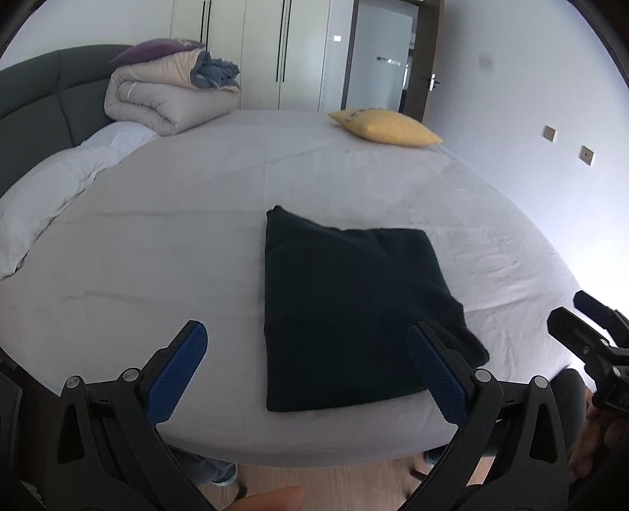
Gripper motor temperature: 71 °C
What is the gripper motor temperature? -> The gripper motor temperature is 71 °C.
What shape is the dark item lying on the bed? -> It is roughly square, with its right side slanting outward.
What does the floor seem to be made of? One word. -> Wood
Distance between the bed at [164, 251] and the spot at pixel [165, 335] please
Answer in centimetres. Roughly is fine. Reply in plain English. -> Measured in 3D, the distance from the bed at [164, 251] to the spot at pixel [165, 335] is 16 centimeters.
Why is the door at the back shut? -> The door at the back is actually open.
